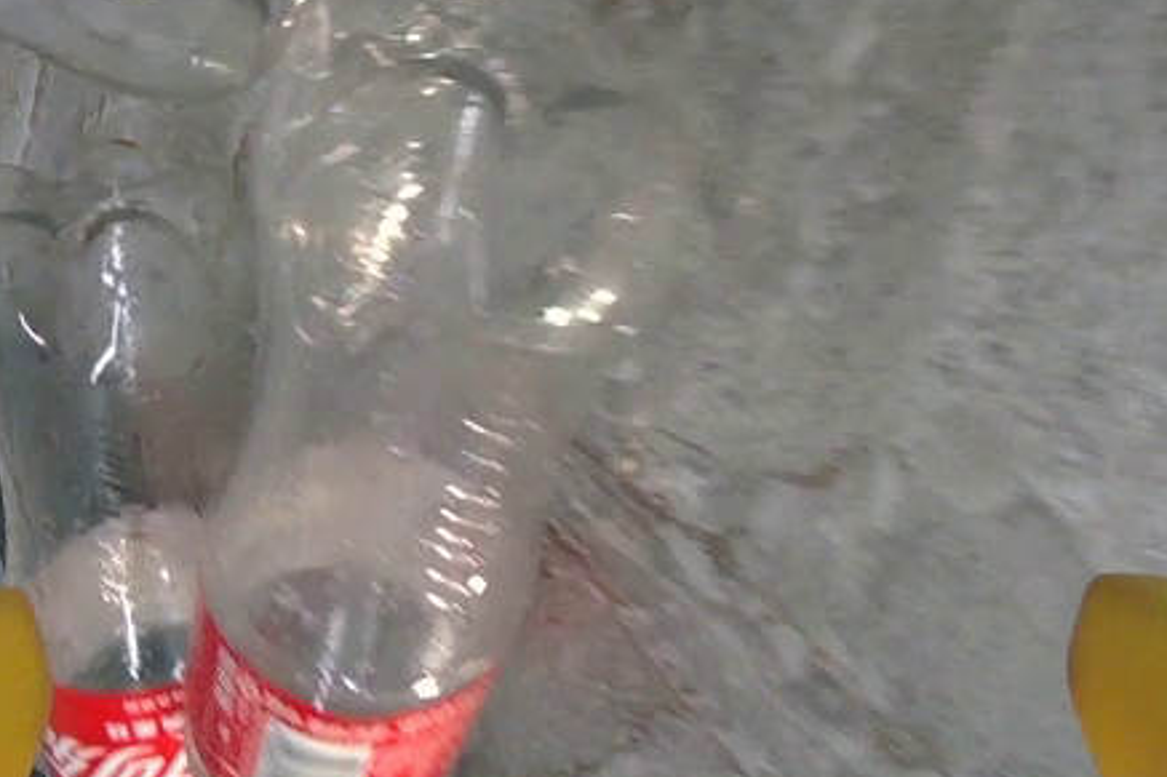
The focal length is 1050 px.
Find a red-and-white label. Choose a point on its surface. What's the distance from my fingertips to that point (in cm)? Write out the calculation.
Where the fingertips would meet: at (562, 636), depth ≈ 9.3 cm
Red-and-white label: at (313, 772), depth ≈ 18.8 cm
Forward = object depth - fingertip depth = 18.8 - 9.3 = 9.5 cm
Right of the fingertips ≈ -4.4 cm
Down from the fingertips ≈ 6.1 cm
Distance = √(forward² + right² + down²) = √(9.5² + (-4.4)² + 6.1²) = 12.1 cm
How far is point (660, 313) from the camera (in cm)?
18.0
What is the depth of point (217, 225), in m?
0.233
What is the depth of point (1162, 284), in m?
0.132
